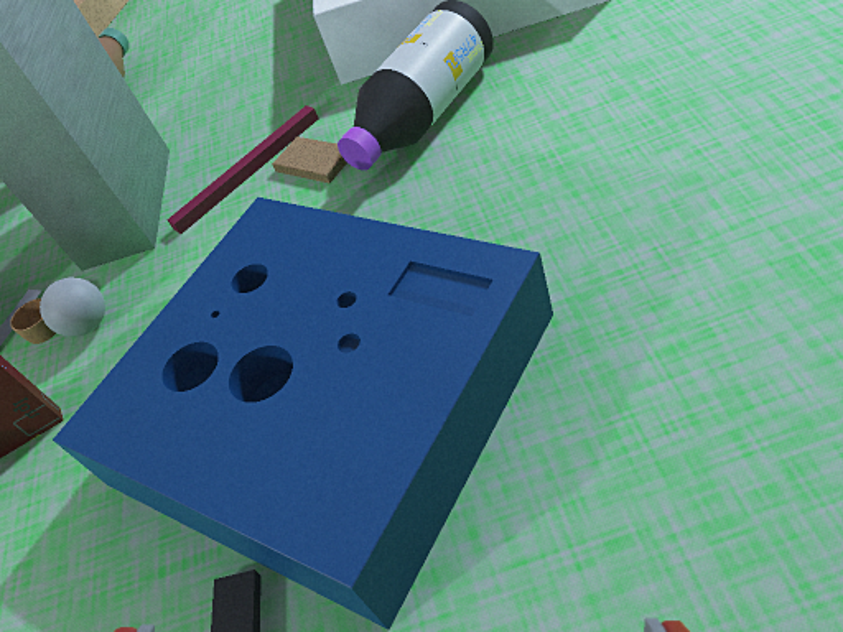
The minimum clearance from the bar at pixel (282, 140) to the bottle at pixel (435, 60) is 0.069m.
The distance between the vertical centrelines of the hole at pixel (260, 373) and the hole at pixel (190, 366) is 0.047m.
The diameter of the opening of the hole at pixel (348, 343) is 0.013m.
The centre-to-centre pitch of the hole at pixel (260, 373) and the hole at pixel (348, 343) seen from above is 0.051m.
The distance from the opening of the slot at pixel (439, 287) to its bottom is 0.004m.
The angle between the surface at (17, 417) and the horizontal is 90°.
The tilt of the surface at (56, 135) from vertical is 0°.
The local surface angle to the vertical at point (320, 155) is 90°.
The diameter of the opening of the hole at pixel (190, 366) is 0.035m.
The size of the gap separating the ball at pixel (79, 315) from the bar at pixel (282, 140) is 0.078m.
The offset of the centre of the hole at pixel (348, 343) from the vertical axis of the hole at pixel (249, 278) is 0.094m.
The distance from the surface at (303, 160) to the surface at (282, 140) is 0.045m.
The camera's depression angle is 47°.
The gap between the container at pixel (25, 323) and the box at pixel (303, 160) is 0.200m.
